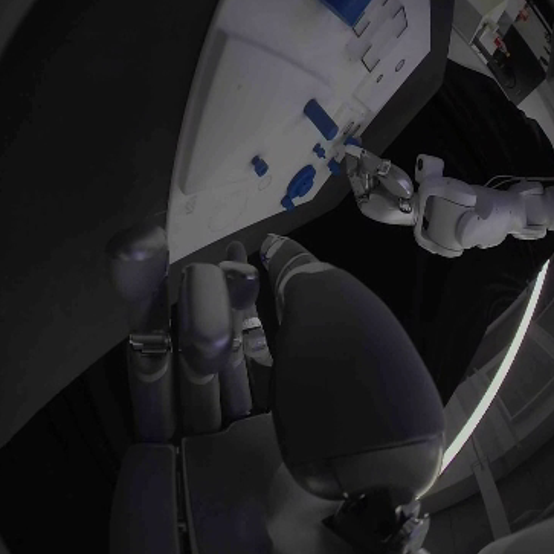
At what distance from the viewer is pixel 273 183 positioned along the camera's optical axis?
0.977 ft

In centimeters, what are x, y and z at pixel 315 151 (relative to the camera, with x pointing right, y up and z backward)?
(5.7, 15.6, -29.3)

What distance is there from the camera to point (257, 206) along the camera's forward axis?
31.9 centimetres

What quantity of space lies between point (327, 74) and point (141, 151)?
7.28 inches

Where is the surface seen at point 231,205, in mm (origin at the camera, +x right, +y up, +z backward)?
(-60, 75, -259)

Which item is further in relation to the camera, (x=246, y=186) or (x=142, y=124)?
(x=246, y=186)

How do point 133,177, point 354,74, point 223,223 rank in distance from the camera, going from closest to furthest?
point 133,177, point 354,74, point 223,223

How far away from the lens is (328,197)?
0.664 m

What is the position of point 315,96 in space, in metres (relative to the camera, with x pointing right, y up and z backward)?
(0.036, 0.145, -0.175)

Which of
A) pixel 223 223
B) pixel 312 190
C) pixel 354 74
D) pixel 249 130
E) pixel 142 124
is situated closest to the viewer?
pixel 142 124

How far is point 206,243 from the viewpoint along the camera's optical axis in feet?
0.944

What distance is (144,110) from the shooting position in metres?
0.100

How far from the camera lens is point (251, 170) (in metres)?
0.206

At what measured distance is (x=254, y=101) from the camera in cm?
13.6

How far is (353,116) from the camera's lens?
0.271m

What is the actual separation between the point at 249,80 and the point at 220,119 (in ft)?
0.099

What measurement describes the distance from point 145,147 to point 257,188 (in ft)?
0.558

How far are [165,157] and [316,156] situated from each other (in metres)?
0.253

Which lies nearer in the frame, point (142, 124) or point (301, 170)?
point (142, 124)

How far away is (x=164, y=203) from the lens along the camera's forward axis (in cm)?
17.7

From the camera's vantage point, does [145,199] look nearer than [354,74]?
Yes

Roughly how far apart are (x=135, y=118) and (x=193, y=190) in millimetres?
70

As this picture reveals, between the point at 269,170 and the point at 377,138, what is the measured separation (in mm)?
429
